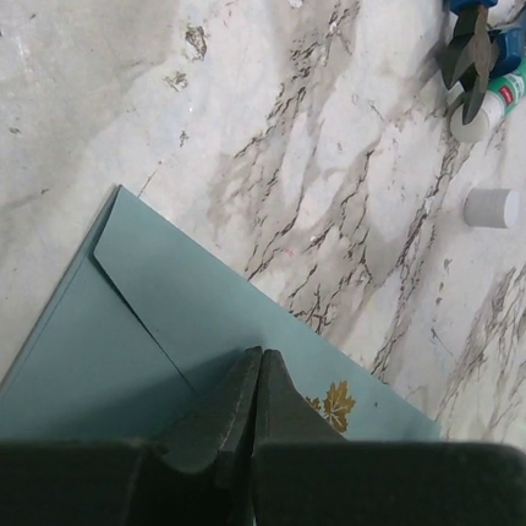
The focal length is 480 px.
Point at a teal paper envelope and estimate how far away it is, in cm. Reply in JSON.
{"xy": [146, 323], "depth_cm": 12.4}
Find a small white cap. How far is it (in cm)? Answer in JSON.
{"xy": [493, 208], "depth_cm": 23.9}
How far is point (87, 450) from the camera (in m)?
0.03
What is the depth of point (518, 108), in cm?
27.8
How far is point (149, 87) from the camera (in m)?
0.12
